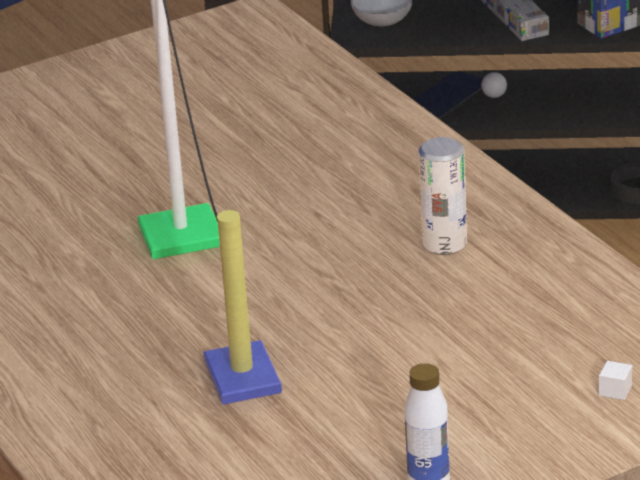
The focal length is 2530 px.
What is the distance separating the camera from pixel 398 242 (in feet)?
9.847

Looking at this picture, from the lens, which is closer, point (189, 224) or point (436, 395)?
point (436, 395)

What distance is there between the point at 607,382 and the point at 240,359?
0.398 metres

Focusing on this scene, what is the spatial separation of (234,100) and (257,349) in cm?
60.7

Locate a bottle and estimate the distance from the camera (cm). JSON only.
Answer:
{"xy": [426, 426], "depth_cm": 254.1}

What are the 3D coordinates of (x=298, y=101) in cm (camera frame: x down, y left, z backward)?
(-18.1, 2.8, -331.1)

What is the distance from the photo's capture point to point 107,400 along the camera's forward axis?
275.9cm

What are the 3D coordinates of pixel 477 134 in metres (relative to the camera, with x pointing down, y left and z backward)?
(-0.175, -0.261, -4.199)

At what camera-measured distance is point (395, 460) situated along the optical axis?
263.7 centimetres

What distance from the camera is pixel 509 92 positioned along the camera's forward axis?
4302mm

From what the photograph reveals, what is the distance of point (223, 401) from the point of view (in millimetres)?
2736

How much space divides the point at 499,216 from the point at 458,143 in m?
0.152

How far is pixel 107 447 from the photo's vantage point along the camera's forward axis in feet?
8.811

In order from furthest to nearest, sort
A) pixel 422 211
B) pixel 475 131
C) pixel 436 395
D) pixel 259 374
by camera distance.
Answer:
pixel 475 131 > pixel 422 211 > pixel 259 374 > pixel 436 395

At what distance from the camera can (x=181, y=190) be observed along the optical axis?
3002 mm

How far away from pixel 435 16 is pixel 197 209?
124.3 centimetres

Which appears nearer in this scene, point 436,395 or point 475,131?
point 436,395

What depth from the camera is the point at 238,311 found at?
107.16 inches
